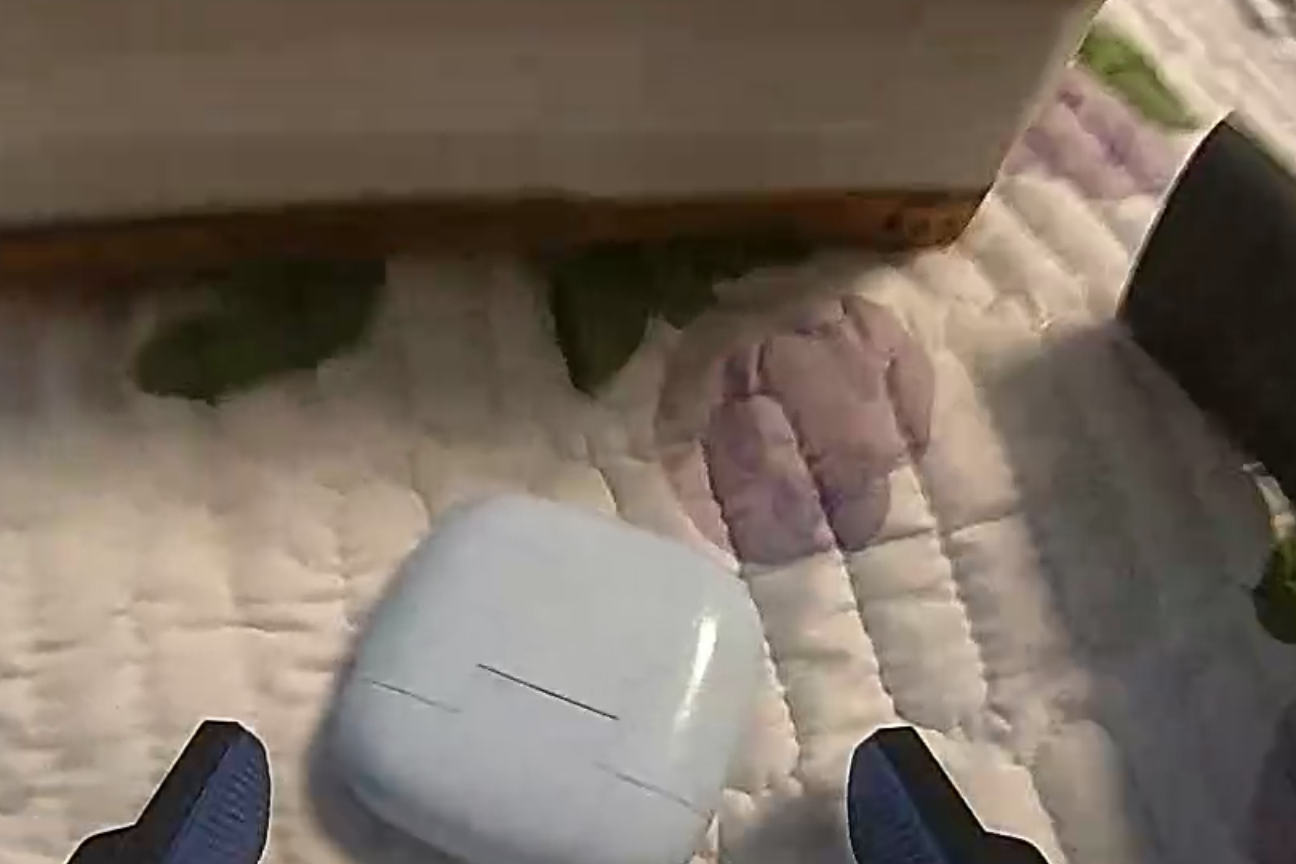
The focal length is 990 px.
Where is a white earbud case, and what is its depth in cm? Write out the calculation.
Position in the image: (544, 724)
Edges: (369, 615), (733, 772)
Size in pixels = √((733 − 369)² + (772 − 615)²) = 396 px
Actual size ≈ 4.4 cm
Distance = focal length × actual size / size in pixels = 990 × 4.4 / 396 = 11.0 cm
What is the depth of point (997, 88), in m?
0.123
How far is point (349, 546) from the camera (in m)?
0.120
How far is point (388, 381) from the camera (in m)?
0.133
